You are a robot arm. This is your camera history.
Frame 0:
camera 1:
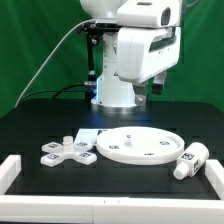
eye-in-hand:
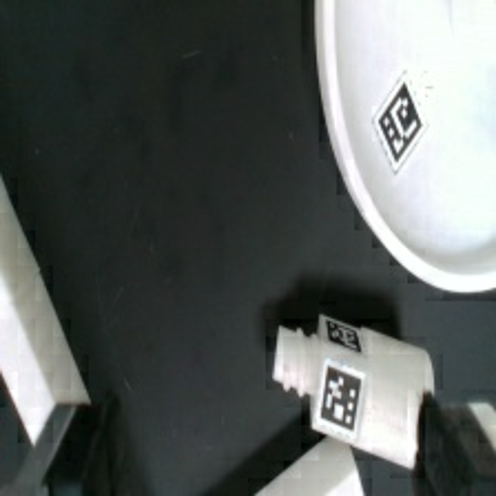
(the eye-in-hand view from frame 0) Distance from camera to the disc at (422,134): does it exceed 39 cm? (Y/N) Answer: N
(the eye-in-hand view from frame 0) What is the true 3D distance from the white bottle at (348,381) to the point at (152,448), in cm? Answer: Estimated: 13.8 cm.
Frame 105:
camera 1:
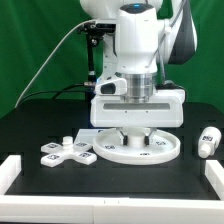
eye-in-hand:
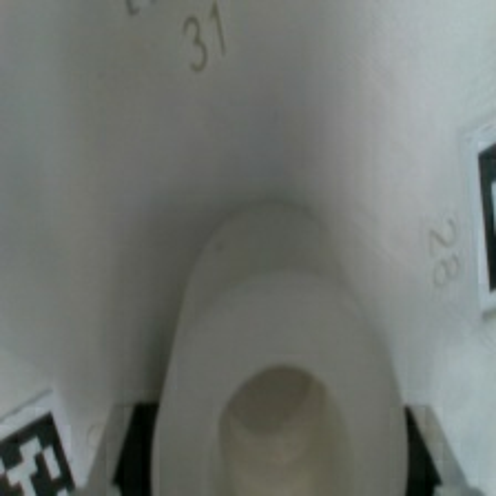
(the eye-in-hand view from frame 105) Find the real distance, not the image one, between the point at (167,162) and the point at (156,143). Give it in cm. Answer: Roughly 0.4 cm.
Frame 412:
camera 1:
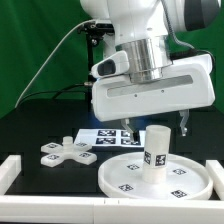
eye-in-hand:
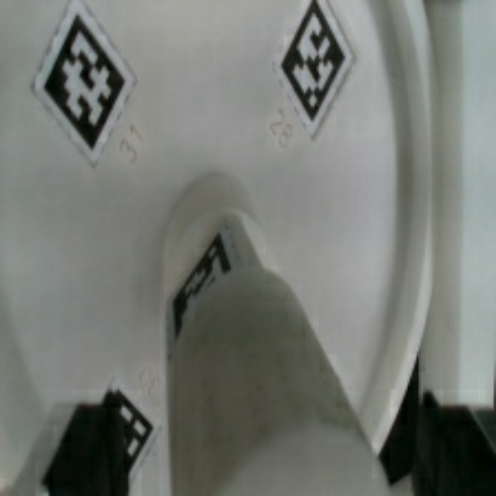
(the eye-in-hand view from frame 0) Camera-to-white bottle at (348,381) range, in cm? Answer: About 21.0 cm from the camera.
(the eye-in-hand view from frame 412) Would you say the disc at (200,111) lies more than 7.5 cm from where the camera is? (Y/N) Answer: Y
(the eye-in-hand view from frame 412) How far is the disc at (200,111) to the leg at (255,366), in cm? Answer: Straight line: 8.5 cm.
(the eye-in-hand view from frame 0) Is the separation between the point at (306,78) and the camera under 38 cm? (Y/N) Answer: Y
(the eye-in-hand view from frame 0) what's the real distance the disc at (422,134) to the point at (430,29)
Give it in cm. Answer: Roughly 3.5 cm in a straight line.
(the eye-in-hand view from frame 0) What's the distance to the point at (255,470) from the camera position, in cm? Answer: Its depth is about 25.6 cm.
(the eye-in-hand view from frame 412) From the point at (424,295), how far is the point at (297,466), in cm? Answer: Straight line: 13.2 cm.
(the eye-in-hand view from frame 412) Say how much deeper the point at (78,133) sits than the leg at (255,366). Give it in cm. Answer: The point at (78,133) sits 6.2 cm further back.
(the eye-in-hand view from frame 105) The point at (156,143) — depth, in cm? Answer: 9.4 cm, roughly.
